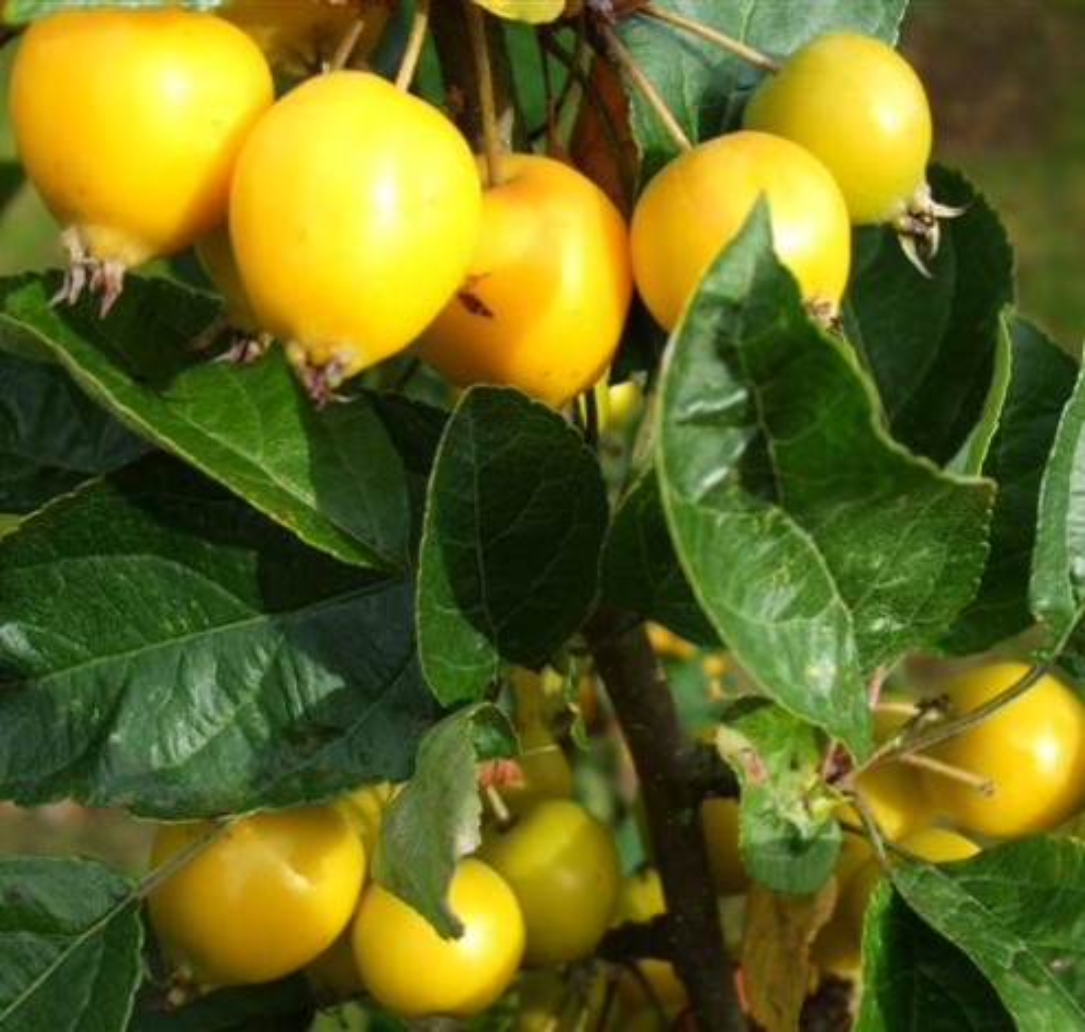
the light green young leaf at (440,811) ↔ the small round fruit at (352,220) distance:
6.4 cm.
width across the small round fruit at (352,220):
2.5 cm.
